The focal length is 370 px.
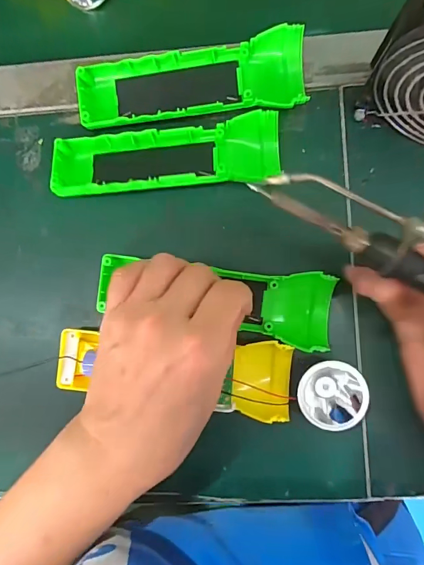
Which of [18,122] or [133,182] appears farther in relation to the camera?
[18,122]

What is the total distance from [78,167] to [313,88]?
0.18 m

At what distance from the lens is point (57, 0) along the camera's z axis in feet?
1.01

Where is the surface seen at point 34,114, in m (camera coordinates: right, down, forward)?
(-0.138, -0.131, 0.289)

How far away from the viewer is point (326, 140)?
274 millimetres

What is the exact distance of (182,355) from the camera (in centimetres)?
17.8

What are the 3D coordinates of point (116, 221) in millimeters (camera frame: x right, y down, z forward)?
(-75, -49, 293)

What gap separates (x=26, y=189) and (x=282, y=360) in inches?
9.17

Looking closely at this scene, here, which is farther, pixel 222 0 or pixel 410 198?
pixel 222 0

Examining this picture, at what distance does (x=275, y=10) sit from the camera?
32.5 cm

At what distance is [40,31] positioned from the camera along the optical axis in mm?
337

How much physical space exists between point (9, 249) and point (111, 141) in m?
0.12

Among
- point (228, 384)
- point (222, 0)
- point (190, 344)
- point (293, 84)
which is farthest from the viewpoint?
point (222, 0)

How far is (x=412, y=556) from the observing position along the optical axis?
0.31 meters

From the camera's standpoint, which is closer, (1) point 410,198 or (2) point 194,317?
(2) point 194,317

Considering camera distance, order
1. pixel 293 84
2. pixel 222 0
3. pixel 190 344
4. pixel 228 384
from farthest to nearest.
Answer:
pixel 222 0 → pixel 293 84 → pixel 228 384 → pixel 190 344

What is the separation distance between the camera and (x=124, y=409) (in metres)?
0.18

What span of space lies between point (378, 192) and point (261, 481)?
0.23 meters

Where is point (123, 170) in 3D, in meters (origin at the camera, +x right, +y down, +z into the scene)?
(-0.077, -0.097, 0.322)

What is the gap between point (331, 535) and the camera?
20.0cm

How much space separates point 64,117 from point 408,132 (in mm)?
253

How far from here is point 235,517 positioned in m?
0.23

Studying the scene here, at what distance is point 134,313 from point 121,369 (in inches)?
1.13
